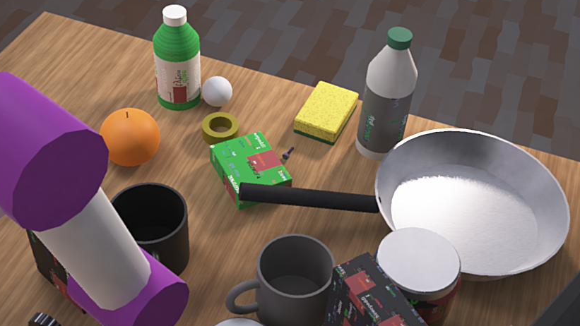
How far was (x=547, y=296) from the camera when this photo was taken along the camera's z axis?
0.897 metres

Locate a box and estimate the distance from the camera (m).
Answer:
[247,165], 0.976 m

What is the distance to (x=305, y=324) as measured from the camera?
32.40 inches

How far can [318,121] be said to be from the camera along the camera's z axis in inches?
41.15

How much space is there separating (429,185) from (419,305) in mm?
296

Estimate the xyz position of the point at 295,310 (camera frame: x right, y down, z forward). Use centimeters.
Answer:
(0.6, 15.4, 79.8)

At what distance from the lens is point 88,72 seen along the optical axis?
1128 mm

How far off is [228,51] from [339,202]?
5.061 ft

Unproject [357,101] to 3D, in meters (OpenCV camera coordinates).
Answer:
(0.097, -0.088, 1.099)

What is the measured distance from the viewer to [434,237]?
77.0 cm

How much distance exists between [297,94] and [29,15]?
1.613 m

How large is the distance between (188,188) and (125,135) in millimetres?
105

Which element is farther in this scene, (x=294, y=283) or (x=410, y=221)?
(x=410, y=221)

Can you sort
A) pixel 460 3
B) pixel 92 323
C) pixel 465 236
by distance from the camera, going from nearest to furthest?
1. pixel 92 323
2. pixel 465 236
3. pixel 460 3

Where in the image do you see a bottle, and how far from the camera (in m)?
(387, 97), 0.954 m

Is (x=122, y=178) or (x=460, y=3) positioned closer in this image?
(x=122, y=178)

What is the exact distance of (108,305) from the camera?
632 millimetres

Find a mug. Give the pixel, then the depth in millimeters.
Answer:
(156, 221), 924 millimeters

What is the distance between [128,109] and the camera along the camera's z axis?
0.977m

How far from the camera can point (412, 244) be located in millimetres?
762
